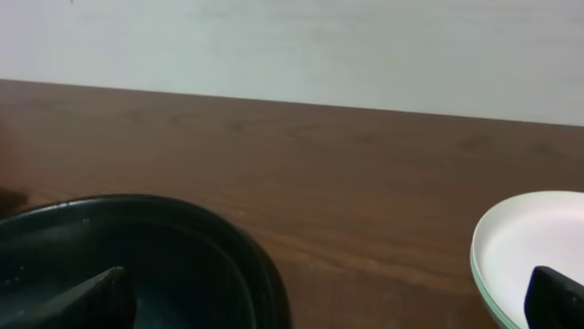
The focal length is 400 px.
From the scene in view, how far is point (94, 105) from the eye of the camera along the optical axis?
0.71 m

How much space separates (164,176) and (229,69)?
25.7 centimetres

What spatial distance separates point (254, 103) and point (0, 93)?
0.53 meters

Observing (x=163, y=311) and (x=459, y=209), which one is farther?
(x=459, y=209)

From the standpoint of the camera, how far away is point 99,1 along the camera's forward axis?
0.70m

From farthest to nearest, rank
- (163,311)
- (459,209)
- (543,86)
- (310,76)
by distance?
(310,76), (543,86), (459,209), (163,311)

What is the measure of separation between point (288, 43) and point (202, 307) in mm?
425

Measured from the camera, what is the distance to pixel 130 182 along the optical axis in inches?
19.04

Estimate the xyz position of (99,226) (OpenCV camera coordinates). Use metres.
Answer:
(-0.186, 0.061, 0.403)

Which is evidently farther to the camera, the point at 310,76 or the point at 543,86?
the point at 310,76

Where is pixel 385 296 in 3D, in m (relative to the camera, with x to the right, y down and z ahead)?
(0.072, 0.101, 0.302)

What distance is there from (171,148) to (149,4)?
280 millimetres

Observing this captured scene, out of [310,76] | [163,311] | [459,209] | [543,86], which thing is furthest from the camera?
[310,76]

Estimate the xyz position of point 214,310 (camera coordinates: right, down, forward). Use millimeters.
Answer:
(-57, 109, 304)

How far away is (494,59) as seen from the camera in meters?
0.51

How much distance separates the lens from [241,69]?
0.66 m

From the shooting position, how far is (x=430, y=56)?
536mm

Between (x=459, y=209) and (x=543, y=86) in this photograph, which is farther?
(x=543, y=86)

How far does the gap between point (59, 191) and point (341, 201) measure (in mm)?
327

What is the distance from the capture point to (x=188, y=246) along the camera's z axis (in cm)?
36.9

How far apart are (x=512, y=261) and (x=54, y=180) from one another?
0.51m

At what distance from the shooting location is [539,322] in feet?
0.28

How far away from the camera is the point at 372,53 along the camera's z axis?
56.5 cm
